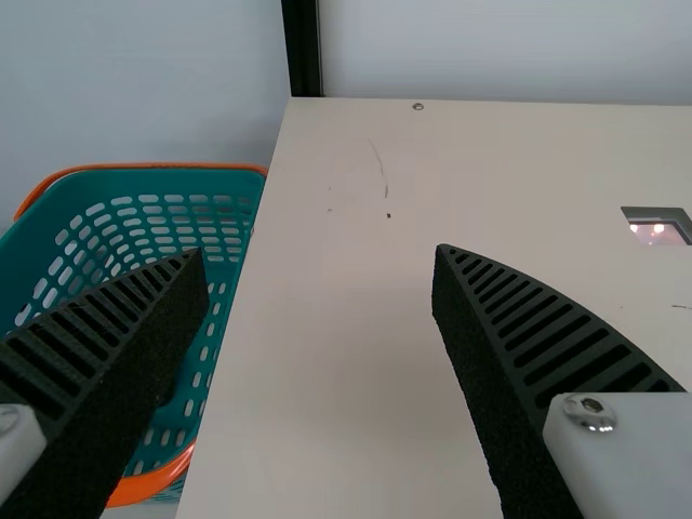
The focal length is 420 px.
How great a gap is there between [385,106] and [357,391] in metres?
0.378

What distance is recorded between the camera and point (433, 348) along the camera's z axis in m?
0.324

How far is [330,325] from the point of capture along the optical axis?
0.336 m

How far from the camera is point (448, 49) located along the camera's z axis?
1.783ft

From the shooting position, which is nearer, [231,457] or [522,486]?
[522,486]

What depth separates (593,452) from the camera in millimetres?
62

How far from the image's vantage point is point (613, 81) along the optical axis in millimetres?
564

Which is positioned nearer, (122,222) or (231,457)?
(231,457)

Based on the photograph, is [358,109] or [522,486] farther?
[358,109]

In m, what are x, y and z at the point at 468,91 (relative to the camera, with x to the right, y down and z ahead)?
(0.170, -0.224, 0.583)

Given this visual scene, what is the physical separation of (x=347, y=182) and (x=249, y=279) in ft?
0.506

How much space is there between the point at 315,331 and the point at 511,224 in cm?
21.9

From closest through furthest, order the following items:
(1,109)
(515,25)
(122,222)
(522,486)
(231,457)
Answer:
(522,486) < (231,457) < (515,25) < (122,222) < (1,109)

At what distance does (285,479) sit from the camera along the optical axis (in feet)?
0.865

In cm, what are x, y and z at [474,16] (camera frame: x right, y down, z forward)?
(15.7, -29.0, 51.4)

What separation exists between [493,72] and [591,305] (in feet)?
1.170

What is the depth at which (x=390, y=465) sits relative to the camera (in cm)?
27.0

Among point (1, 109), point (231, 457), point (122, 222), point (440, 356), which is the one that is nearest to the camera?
point (231, 457)

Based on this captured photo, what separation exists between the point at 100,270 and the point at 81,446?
55.2 cm

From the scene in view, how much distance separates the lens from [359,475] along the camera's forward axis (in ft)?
0.872

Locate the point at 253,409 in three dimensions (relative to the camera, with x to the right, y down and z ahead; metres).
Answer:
(-0.064, 0.109, 0.292)

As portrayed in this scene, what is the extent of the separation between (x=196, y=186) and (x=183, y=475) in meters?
0.362

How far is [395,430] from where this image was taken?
28.4cm
